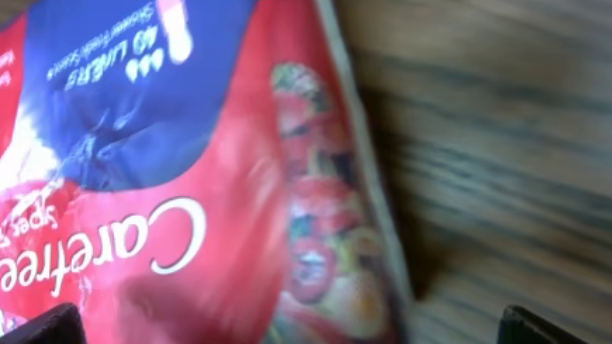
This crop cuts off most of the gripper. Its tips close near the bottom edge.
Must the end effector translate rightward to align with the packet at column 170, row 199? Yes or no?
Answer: no
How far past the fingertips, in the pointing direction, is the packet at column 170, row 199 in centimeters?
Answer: 1.3
